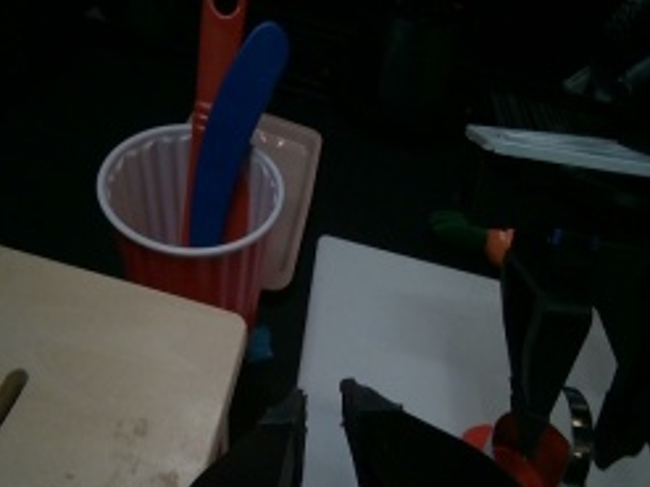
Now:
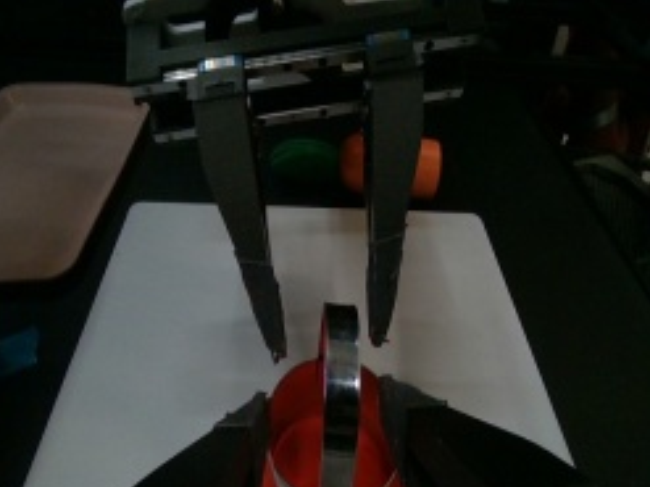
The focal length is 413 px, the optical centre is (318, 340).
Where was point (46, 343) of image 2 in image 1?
[277, 342]
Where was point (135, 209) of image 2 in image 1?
[323, 241]
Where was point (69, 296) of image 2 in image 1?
[286, 306]
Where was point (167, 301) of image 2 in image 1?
[362, 328]
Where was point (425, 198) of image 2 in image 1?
hidden
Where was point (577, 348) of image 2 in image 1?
out of view
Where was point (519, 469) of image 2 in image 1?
on the gripper
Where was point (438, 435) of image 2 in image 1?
on the gripper
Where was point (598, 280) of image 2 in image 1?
out of view
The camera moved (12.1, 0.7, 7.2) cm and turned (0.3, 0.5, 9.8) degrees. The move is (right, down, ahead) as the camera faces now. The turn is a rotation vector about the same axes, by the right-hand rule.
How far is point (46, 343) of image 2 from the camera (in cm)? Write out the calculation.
In image 1: (277, 342)
Lens distortion: small
Without the rotation = (277, 342) rotated by (-0.3, -0.5, -9.8) degrees = (274, 351)
Disparity in x = 274 - 46 = 228 px
Pixels from centre = 274 - 318 = -44 px
Depth = (focal length × move right - pixels from centre × move ahead) / disparity = (413 × 12.1 - (-44) × 7.2) / 228 = (4997.3 - (-316.8)) / 228 = 5314.1 / 228 = 23.3 cm
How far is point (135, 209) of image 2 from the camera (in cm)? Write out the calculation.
In image 1: (323, 241)
Lens distortion: small, but non-square pixels can throw off triangulation
Depth ≈ 29.1 cm
